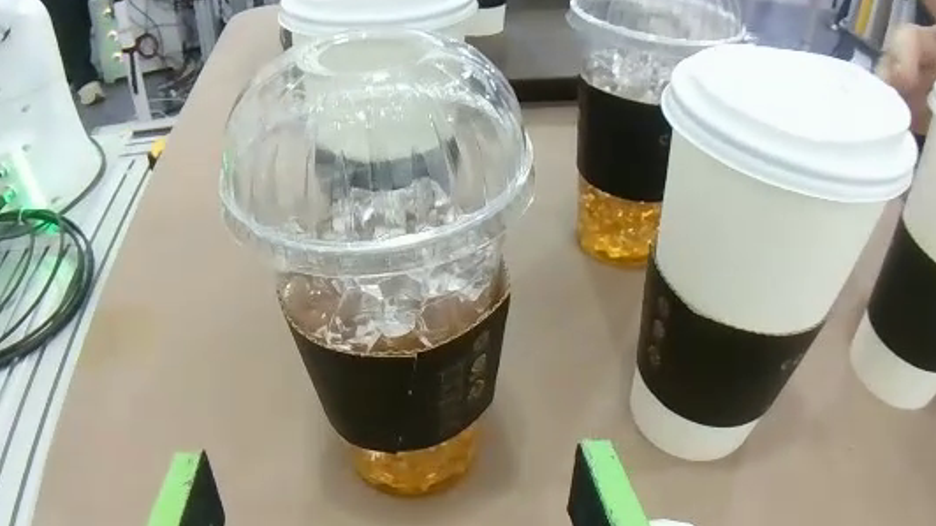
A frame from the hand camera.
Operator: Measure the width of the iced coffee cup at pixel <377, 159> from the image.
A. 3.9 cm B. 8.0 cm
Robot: B. 8.0 cm
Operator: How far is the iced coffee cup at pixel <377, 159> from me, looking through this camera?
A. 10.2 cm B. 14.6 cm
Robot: B. 14.6 cm
